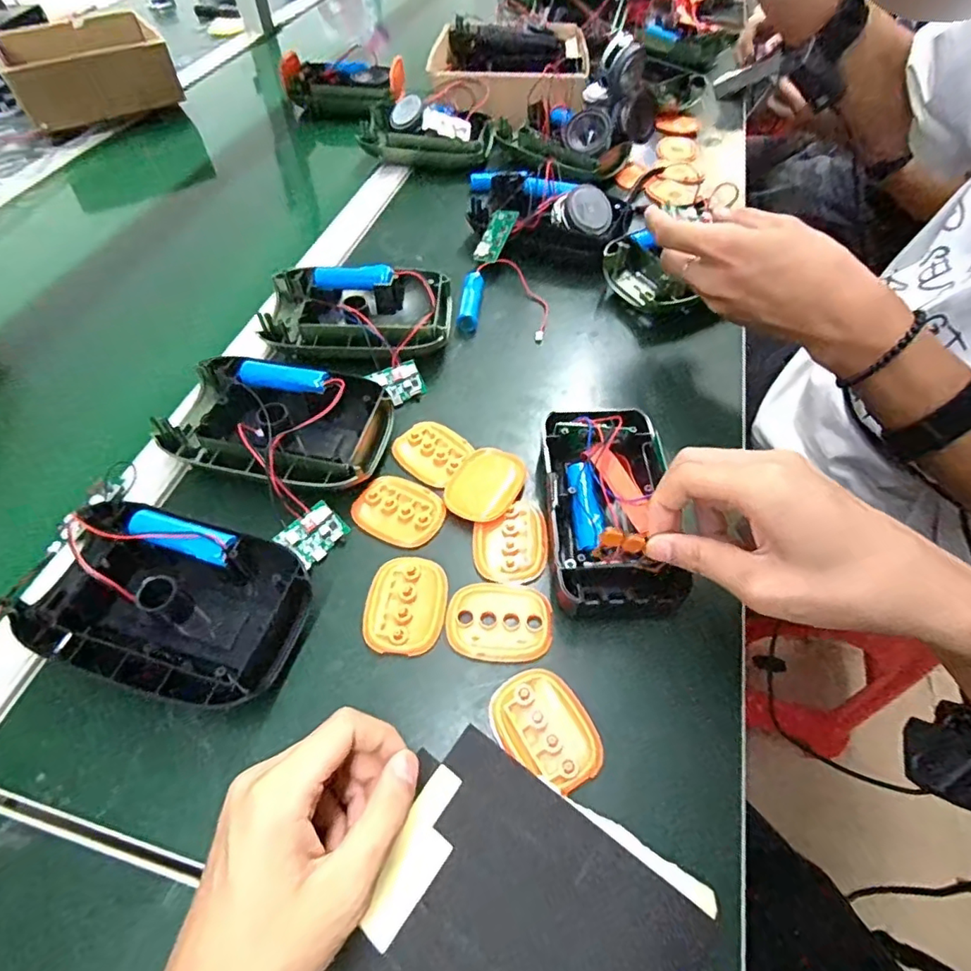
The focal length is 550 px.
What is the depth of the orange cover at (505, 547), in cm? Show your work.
Endpoints: (521, 498), (521, 585)
Actual size ≈ 5.7 cm
Size in the image = 585 − 498 = 87 px
Distance from the camera = focal length × actual size ÷ size in the image = 550 × 5.7 ÷ 87 = 36.0 cm
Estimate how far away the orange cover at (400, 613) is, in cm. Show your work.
Endpoints: (408, 556), (408, 657)
Actual size ≈ 6.3 cm
Size in the image = 657 − 556 = 101 px
Distance from the camera = focal length × actual size ÷ size in the image = 550 × 6.3 ÷ 101 = 34.3 cm
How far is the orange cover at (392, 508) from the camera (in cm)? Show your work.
Endpoints: (361, 493), (438, 532)
Actual size ≈ 6.0 cm
Size in the image = √((438 − 361)² + (532 − 493)²) = 86 px
Distance from the camera = focal length × actual size ÷ size in the image = 550 × 6.0 ÷ 86 = 38.4 cm
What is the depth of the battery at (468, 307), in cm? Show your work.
Endpoints: (477, 270), (464, 335)
Actual size ≈ 6.1 cm
Size in the image = √((477 − 464)² + (335 − 270)²) = 66 px
Distance from the camera = focal length × actual size ÷ size in the image = 550 × 6.1 ÷ 66 = 50.8 cm
